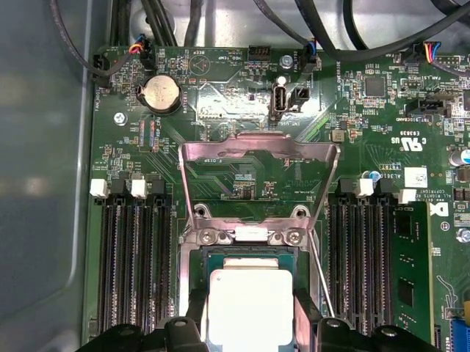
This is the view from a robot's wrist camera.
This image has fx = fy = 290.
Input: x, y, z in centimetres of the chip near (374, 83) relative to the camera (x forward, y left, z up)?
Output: (16.8, -8.2, 5.5)
